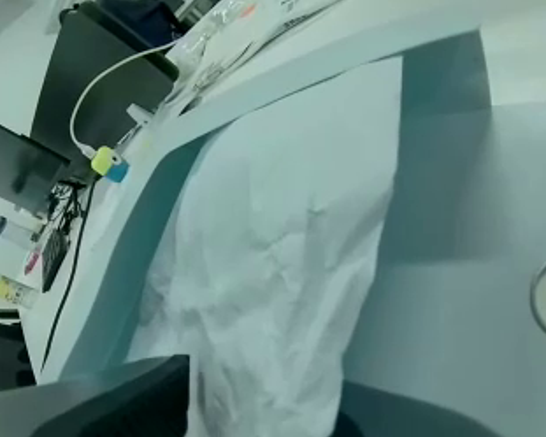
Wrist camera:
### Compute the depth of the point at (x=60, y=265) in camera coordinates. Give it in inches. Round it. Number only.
20

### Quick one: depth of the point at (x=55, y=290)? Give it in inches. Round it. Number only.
18

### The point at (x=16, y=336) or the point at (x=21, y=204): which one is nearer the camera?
point at (x=16, y=336)

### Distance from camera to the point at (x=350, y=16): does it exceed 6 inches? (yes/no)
Yes.

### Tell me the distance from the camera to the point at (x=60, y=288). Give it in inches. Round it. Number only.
17

